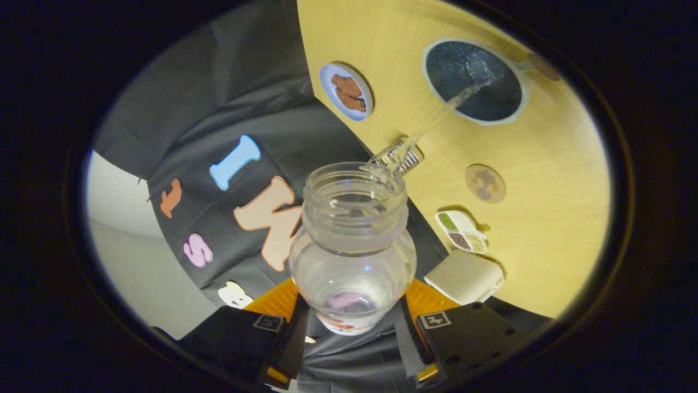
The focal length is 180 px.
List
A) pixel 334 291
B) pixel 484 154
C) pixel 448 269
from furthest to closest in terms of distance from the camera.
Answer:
1. pixel 448 269
2. pixel 484 154
3. pixel 334 291

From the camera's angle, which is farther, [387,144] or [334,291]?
[387,144]

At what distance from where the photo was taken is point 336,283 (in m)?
0.08

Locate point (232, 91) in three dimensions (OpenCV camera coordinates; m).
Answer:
(-0.650, -0.689, 0.588)

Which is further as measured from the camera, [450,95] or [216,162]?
[216,162]

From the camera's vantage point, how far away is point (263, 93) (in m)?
0.65

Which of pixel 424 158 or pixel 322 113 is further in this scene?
pixel 322 113

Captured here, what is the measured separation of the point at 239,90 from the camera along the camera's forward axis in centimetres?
61.7

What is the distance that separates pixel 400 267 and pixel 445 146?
0.27 meters

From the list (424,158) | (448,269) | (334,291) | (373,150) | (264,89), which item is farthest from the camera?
(264,89)

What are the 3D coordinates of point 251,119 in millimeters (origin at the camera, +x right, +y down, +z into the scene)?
(-500, -471, 671)

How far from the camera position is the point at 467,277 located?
12.88 inches

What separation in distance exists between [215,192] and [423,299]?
3.143 feet

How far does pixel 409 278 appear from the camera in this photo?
0.09m

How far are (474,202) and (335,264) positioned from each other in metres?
0.32

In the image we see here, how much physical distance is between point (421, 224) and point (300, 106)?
806 millimetres

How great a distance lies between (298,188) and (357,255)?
0.67 metres

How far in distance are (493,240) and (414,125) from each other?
1.058ft

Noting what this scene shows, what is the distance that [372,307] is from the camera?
0.08 meters

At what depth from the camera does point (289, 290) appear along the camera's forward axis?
4.12 inches

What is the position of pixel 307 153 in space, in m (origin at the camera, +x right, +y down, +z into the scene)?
(-0.192, -0.236, 0.694)

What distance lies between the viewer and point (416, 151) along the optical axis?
32.8 cm

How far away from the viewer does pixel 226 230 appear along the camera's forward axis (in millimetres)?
683
